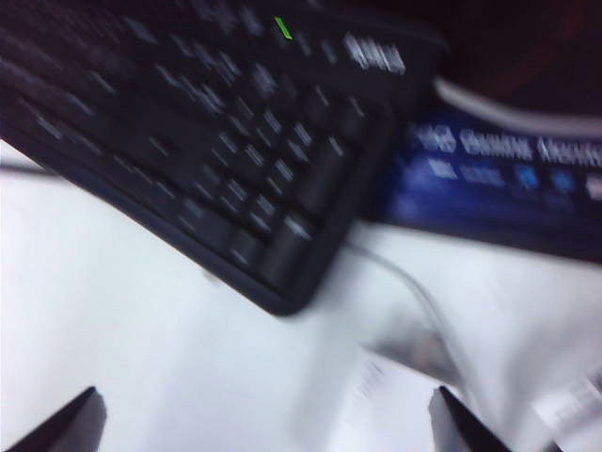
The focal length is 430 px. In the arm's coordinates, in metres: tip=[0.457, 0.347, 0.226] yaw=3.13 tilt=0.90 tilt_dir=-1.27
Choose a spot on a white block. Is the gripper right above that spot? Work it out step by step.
White block: pixel (381, 400)
Spot straight below the gripper: (367, 374)
Error right in the picture ≈ 0.006 m
Error up in the picture ≈ -0.010 m
Picture right, in the arm's axes = (cos(yaw), sin(yaw)) = (cos(3.13), sin(3.13)) = (-1.000, 0.012)
Picture up, in the arm's axes = (-sin(yaw), cos(yaw)) = (-0.012, -1.000)
Move = error right × picture right + error up × picture up = 0.006 × (-1.000, 0.012) + (-0.010) × (-0.012, -1.000) = (-0.006, 0.010) m
New position = tip + move = (0.457, 0.347) + (-0.006, 0.010) = (0.451, 0.357) m
Length of the move = √((-0.006)² + 0.010²) = 0.012 m
Lined up (within 0.02 m)? 0.012 < 0.02, so yes
